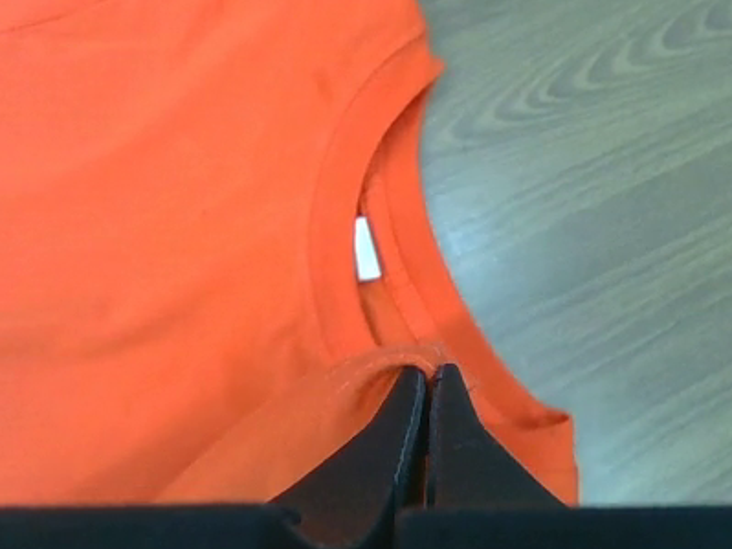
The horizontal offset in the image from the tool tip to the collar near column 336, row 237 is 4.5 centimetres left.
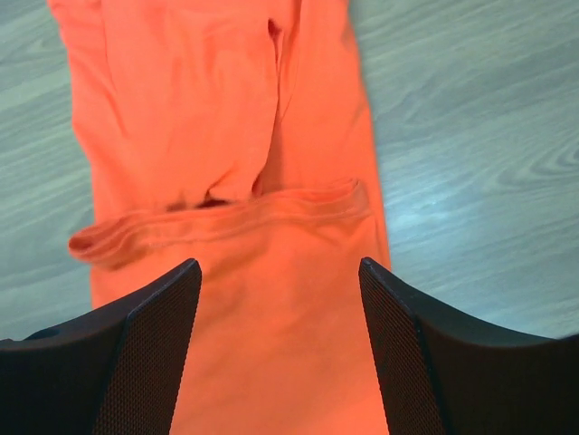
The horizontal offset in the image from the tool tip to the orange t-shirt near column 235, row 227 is 3.1 centimetres left.
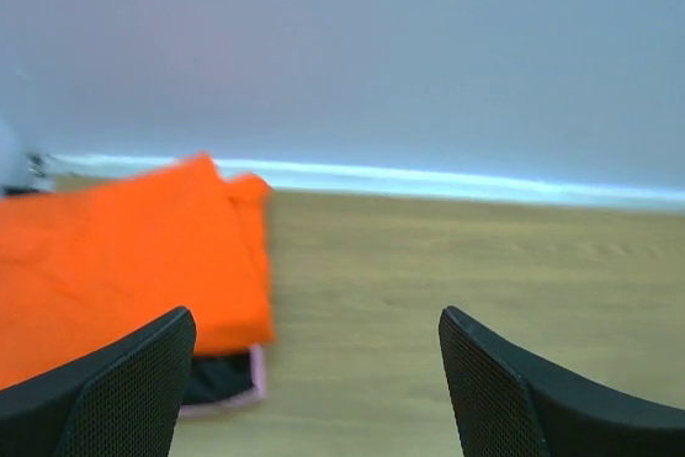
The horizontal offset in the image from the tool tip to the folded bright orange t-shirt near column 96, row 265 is 18.3 centimetres left.
